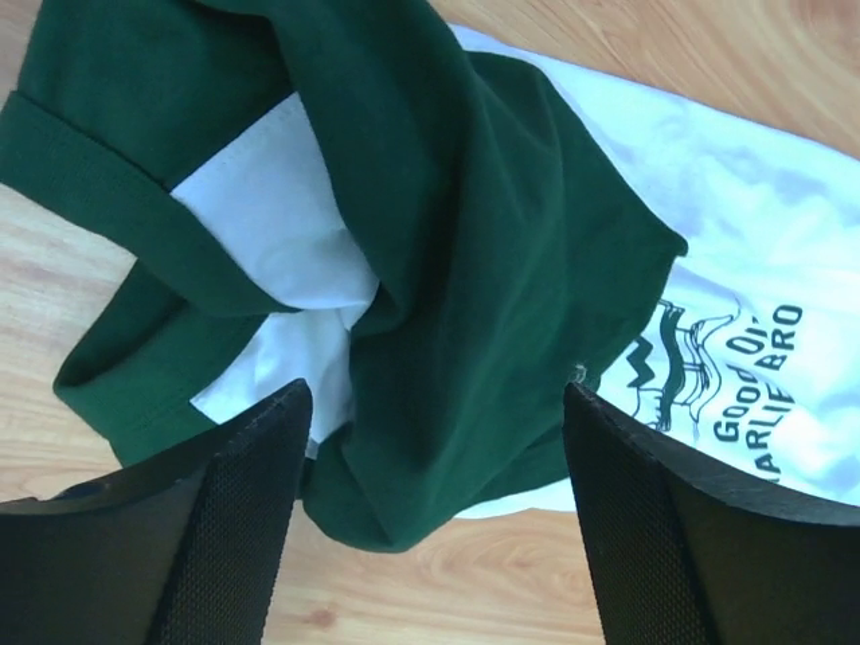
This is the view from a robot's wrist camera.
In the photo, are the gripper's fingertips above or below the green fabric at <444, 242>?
The gripper's fingertips appear below the green fabric at <444, 242> in the photo.
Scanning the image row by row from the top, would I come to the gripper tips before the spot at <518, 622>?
Yes.
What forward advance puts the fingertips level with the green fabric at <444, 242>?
The green fabric at <444, 242>: 0.056 metres.
